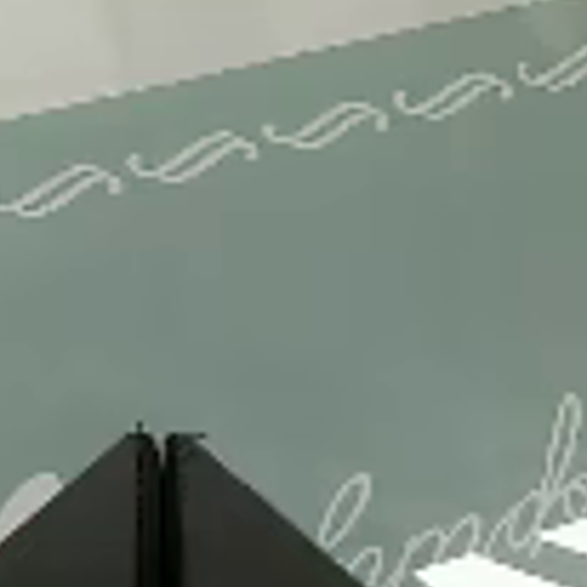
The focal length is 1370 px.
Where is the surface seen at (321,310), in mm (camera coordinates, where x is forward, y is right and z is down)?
(345, 7, 4)

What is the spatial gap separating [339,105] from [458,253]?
0.052 m

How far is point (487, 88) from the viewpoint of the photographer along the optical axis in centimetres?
35.2

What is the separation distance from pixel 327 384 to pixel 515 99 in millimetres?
87

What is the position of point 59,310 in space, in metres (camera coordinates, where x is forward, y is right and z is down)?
(0.318, -0.055, 0.004)

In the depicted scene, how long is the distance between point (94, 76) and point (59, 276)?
4.7cm

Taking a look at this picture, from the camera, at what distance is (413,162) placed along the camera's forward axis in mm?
347

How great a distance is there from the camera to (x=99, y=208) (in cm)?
31.7

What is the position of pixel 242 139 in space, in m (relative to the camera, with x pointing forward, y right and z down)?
(0.328, -0.012, -0.037)

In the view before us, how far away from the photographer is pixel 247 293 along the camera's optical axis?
1.104ft

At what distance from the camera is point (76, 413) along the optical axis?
12.78 inches

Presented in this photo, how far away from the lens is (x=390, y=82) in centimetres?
34.1

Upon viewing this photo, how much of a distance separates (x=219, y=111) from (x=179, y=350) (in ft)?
0.192

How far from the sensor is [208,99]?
12.70 inches

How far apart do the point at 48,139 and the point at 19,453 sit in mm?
75

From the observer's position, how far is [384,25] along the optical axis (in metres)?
0.337

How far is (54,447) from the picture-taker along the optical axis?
0.324 m

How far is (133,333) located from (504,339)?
0.103m
